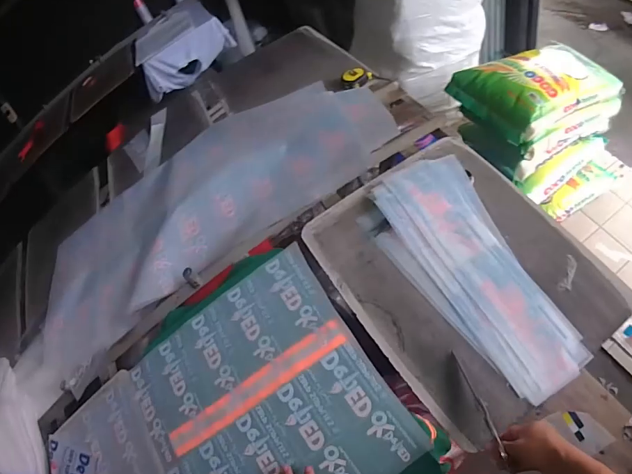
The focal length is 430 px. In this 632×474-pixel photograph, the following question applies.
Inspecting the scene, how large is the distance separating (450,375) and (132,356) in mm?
713

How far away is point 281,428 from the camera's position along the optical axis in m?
0.684

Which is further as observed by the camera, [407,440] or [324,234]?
[324,234]

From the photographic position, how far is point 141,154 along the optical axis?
4.539ft

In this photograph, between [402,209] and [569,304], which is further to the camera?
[402,209]

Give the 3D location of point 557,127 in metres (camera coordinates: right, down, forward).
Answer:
(0.828, -0.409, 1.307)

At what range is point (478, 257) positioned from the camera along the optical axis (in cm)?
73.3

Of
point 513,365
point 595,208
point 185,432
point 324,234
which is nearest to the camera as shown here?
point 513,365

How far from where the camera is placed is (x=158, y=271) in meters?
0.961

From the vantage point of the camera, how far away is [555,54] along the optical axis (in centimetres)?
143.9

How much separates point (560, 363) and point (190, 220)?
85.3 cm

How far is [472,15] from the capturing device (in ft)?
5.354

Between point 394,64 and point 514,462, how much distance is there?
1728 millimetres

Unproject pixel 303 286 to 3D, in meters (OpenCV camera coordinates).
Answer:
(-0.025, 0.093, 0.825)

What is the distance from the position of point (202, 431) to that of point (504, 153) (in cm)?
129.4

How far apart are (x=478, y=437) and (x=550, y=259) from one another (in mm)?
343

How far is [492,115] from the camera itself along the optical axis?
132.4 centimetres

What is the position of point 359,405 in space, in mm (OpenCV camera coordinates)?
(58, 272, 659)

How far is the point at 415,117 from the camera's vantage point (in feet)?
3.342

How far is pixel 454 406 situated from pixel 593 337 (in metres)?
0.259

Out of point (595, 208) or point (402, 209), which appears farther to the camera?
point (595, 208)

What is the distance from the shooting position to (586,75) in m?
1.295

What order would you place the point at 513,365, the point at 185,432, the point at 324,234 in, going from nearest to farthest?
the point at 513,365
the point at 185,432
the point at 324,234
